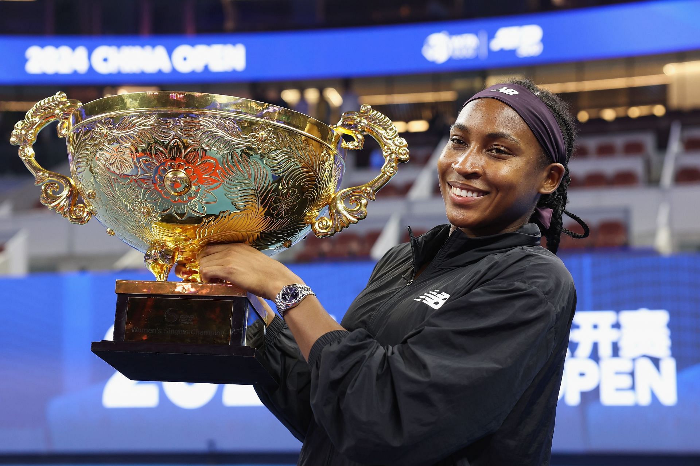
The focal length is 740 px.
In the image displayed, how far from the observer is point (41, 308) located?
3932mm

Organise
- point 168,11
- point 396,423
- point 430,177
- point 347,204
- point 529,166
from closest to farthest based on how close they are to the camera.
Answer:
point 396,423 → point 529,166 → point 347,204 → point 430,177 → point 168,11

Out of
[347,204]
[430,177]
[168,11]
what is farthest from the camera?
[168,11]

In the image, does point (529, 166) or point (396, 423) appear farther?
point (529, 166)

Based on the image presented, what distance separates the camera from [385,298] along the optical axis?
3.46 feet

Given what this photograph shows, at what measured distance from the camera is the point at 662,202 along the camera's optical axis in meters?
4.77

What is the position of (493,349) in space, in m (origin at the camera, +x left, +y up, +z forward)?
(-0.16, -0.13, 0.83)

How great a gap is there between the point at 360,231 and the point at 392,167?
436 cm

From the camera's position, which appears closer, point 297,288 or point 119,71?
point 297,288

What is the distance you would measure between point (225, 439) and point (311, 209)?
9.36ft

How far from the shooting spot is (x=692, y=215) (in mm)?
4438

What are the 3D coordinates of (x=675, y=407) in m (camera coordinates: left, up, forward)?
(-1.47, -0.79, 3.34)

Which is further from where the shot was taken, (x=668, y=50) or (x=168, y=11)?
(x=168, y=11)

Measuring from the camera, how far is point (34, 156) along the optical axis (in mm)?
1197

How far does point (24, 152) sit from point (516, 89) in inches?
29.9

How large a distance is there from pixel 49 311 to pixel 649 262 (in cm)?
305

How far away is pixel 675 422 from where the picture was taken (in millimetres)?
3350

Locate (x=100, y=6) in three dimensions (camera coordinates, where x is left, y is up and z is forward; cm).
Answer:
(328, 298, 970)

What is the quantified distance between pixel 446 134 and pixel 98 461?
520cm

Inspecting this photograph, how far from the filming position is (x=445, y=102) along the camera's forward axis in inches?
435

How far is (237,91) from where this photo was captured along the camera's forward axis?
1046 centimetres

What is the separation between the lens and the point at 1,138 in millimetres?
8648

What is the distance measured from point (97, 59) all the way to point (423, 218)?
5.32 meters
